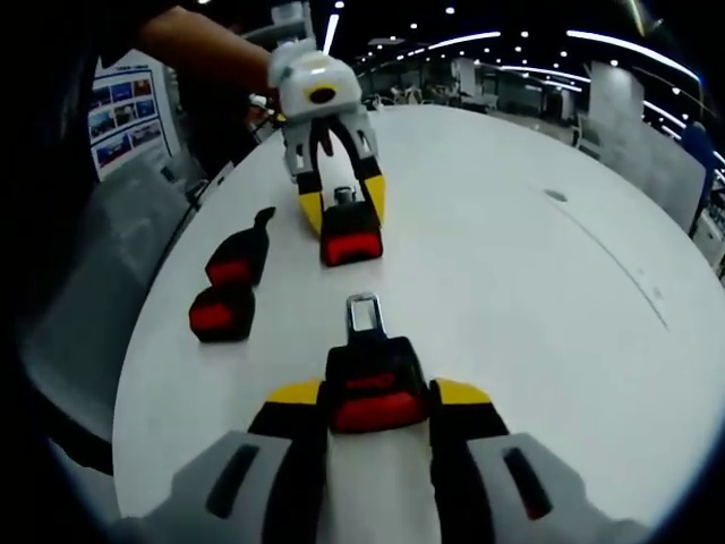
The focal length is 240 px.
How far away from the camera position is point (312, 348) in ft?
0.491

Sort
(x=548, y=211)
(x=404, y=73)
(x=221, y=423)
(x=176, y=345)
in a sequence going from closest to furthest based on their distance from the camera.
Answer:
(x=221, y=423)
(x=176, y=345)
(x=548, y=211)
(x=404, y=73)

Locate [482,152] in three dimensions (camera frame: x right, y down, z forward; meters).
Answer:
(0.238, -0.267, 0.421)

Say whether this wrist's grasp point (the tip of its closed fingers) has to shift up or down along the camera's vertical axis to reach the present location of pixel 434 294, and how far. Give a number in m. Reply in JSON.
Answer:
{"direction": "up", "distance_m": 0.049}

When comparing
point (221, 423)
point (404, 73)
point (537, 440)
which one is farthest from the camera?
point (404, 73)

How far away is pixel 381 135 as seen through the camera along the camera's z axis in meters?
0.578

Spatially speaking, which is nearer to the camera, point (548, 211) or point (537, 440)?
point (537, 440)

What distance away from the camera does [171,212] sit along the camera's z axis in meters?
0.320

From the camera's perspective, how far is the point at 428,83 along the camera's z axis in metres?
4.427

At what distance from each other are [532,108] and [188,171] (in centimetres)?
645.2

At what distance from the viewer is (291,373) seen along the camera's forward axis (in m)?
0.137

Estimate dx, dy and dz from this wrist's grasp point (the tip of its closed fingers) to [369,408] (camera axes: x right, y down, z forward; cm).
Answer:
(-0.5, -0.3, -3.1)

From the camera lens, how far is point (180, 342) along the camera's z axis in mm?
158

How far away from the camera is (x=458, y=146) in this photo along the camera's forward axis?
450 millimetres

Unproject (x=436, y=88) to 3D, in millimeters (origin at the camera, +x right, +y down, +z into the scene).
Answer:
(1484, -4253, 4000)

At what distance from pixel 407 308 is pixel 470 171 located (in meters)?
0.293

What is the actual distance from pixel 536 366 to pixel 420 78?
6.828m

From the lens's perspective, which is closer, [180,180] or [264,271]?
[264,271]

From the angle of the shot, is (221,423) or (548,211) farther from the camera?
(548,211)

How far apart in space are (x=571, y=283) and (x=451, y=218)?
14.2 cm

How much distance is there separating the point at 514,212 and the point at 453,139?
374 mm

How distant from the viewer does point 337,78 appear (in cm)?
14.7

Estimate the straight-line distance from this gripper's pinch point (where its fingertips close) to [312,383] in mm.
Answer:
41

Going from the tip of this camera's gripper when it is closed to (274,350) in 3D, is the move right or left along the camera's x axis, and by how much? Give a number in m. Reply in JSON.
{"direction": "left", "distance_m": 0.070}

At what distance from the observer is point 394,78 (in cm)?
462.3

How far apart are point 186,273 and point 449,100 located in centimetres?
592.8

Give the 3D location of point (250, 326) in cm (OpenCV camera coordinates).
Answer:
(-9.2, 3.8, 16.4)
